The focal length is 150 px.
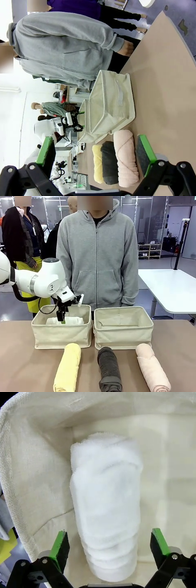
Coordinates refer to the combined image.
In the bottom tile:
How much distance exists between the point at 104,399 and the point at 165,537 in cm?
22.8

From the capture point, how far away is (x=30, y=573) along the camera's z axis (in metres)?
0.083

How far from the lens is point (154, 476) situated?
20.2 cm

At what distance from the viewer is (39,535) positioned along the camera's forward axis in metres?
0.159

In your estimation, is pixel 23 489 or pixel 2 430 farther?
pixel 23 489

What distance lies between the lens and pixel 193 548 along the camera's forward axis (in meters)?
0.216

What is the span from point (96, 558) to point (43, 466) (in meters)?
0.137

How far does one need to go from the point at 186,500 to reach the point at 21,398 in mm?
237

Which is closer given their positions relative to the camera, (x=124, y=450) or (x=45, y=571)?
(x=45, y=571)

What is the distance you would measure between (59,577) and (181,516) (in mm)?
203

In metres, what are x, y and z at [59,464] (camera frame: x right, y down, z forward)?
(-0.049, -0.033, 0.183)

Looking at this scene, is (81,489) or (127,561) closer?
(81,489)

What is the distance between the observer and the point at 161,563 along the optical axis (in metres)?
0.095

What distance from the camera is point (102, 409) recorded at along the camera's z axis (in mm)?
160

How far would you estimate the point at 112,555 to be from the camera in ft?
0.592

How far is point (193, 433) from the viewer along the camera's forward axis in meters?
0.161

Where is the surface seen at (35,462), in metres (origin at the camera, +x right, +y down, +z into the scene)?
(-0.068, -0.030, 0.150)
